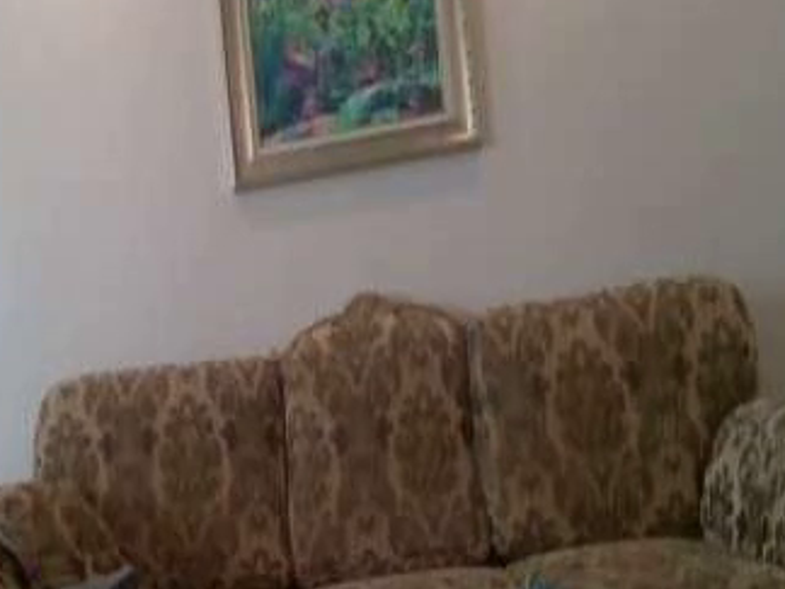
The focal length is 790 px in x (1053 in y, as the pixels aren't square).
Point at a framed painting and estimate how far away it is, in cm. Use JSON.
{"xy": [347, 35], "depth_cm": 256.2}
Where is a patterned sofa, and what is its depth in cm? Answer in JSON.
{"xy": [420, 471], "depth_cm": 214.6}
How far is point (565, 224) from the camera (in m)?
2.460
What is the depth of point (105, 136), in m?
2.654
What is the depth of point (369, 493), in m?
2.148
